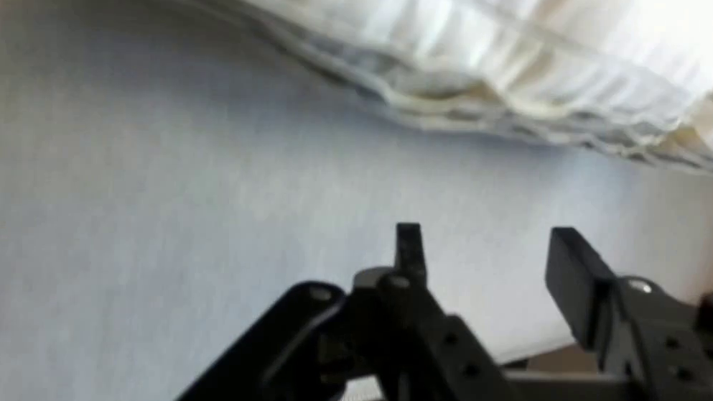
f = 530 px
<question>I wonder if point column 527, row 258 is further away from the camera than point column 85, row 396.</question>
<answer>Yes</answer>
<question>Where along the depth axis is point column 248, row 168, counting from the camera?</question>
<answer>25.8 cm from the camera.</answer>
<question>What distance is point column 126, row 272 from the camera at?</question>
<answer>About 24.1 cm.</answer>
<question>Give me the range from the camera to point column 179, row 75.</question>
<answer>Roughly 23.2 cm.</answer>
<question>does point column 143, row 46 sit further than 12 cm away from the lens</question>
<answer>Yes</answer>
<question>Let me know the depth of point column 197, row 278.</question>
<answer>Somewhere near 26.1 cm.</answer>
<question>Give the 3D distance separating point column 85, row 396 and point column 197, row 278.</question>
<answer>Around 7.1 cm.</answer>
